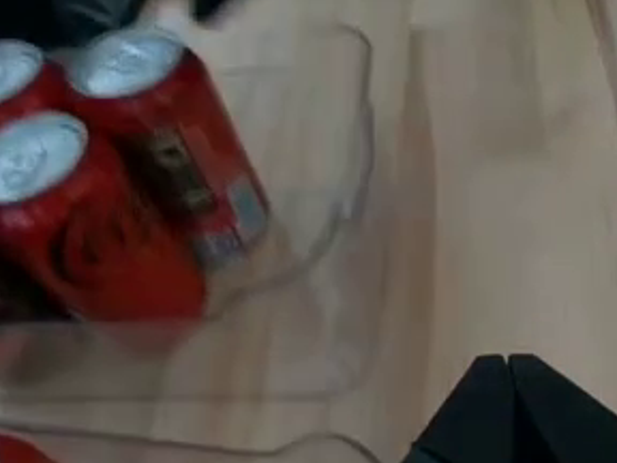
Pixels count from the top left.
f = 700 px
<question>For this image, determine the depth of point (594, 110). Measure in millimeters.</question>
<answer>422 mm</answer>
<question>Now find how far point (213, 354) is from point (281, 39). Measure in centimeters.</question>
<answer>28.8 cm</answer>
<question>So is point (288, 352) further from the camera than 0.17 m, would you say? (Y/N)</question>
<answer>Y</answer>
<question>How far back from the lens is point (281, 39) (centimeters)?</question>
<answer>57.2 cm</answer>
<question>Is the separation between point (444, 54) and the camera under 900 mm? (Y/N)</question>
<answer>Y</answer>
